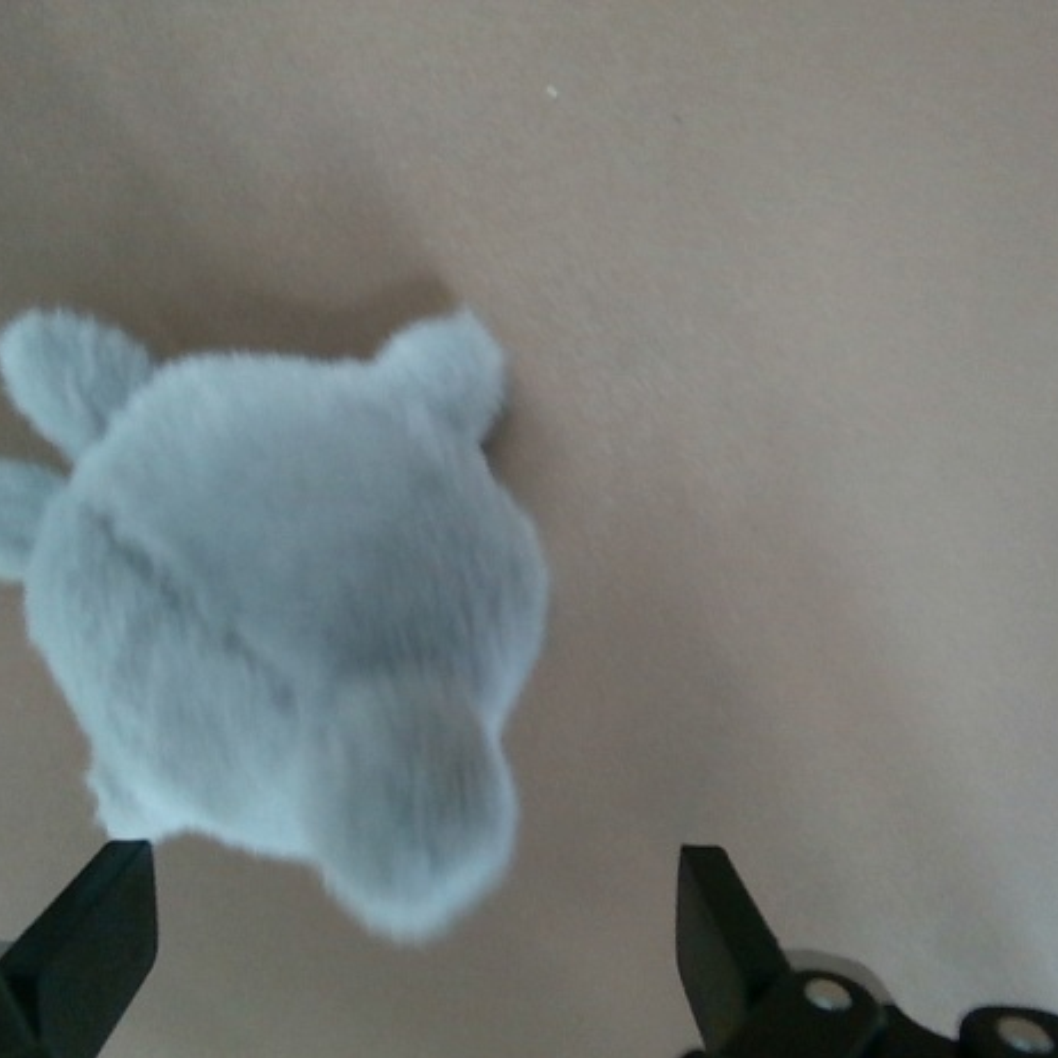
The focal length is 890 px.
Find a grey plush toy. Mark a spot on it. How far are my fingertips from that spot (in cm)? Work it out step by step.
Where the fingertips would meet: pixel (416, 895), depth ≈ 16.4 cm
Grey plush toy: pixel (285, 630), depth ≈ 15.4 cm
Forward = object depth − fingertip depth = 15.4 − 16.4 = -1.0 cm
Right of the fingertips ≈ -2.2 cm
Down from the fingertips ≈ -5.0 cm
Straight-line distance = √(forward² + right² + down²) = √((-1.0)² + (-2.2)² + (-5.0)²) = 5.6 cm
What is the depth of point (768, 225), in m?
0.175
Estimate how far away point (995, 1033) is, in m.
0.096
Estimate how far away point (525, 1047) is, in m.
0.280
